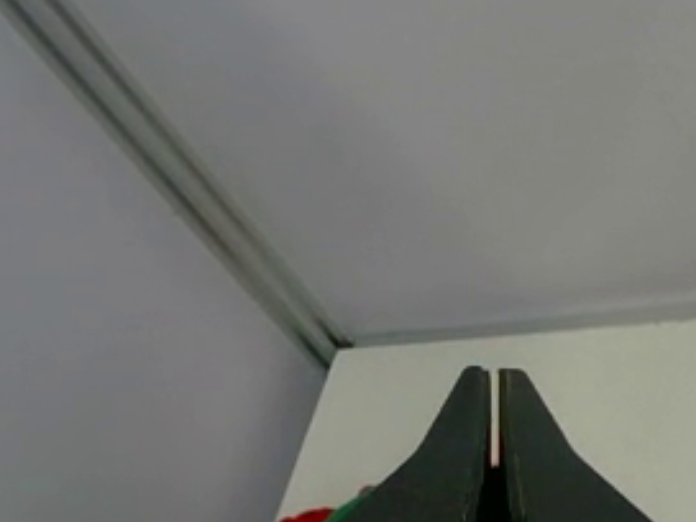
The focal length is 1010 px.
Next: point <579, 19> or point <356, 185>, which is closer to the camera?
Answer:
point <579, 19>
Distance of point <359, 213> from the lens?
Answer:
~0.782 meters
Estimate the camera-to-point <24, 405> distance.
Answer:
~0.672 meters
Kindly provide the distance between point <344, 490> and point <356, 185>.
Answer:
~0.237 meters
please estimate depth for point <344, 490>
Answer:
~0.793 meters
